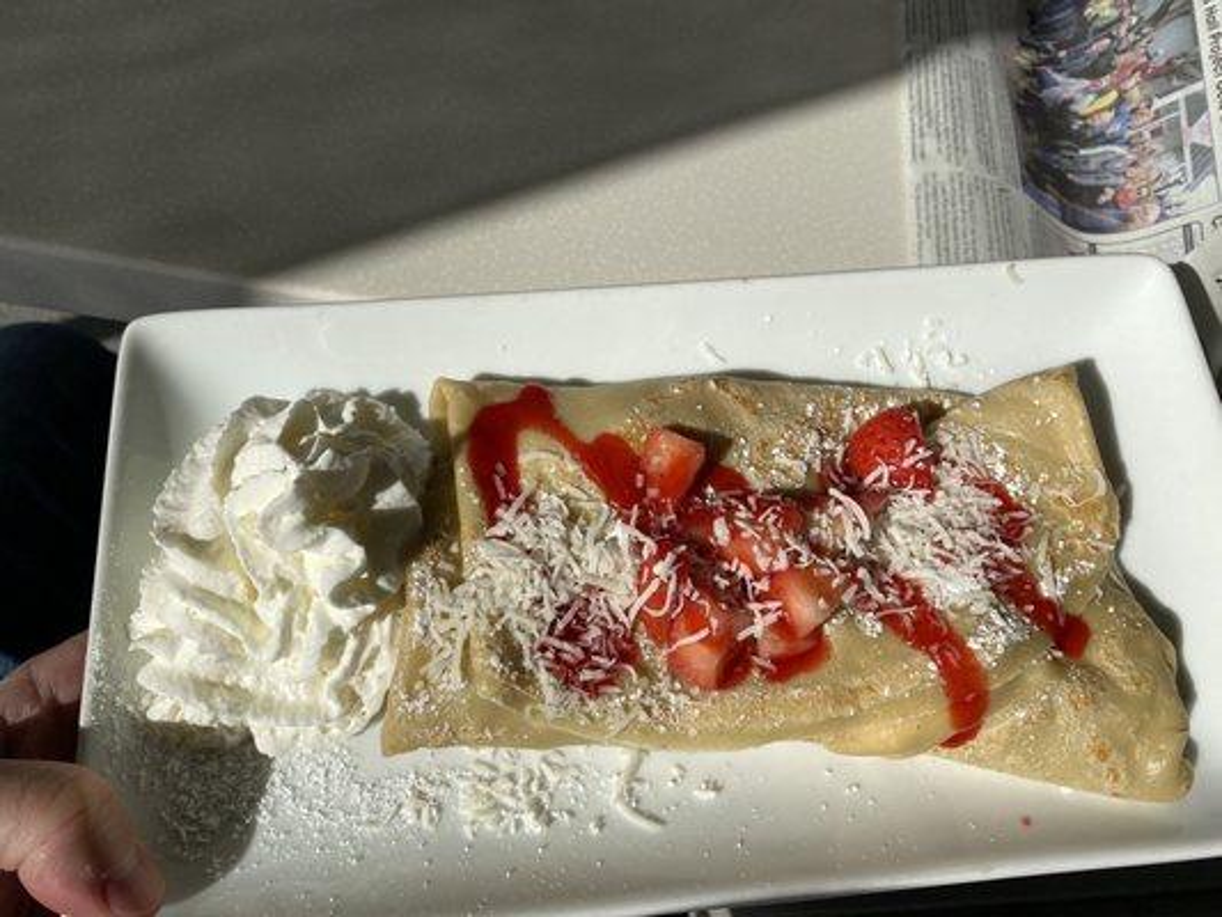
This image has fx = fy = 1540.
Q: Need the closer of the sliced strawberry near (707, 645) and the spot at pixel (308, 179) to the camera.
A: The sliced strawberry near (707, 645).
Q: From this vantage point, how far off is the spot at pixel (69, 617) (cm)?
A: Around 43.7 centimeters.
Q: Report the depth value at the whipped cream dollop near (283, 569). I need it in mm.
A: Around 379 millimeters.
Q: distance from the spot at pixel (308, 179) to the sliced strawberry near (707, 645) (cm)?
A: Around 20.2 centimeters.
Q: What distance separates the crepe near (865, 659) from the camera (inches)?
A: Around 14.7 inches.
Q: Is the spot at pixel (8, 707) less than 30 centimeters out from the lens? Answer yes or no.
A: No.
